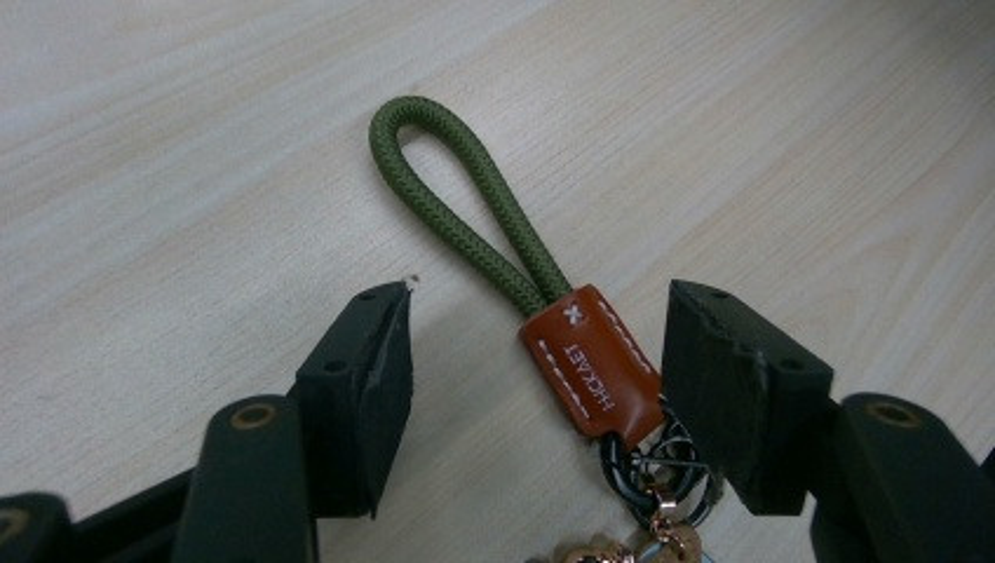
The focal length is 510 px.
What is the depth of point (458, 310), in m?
0.130
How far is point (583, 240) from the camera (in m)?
0.142
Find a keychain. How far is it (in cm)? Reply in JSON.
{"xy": [564, 341], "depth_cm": 12.3}
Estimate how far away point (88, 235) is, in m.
0.118
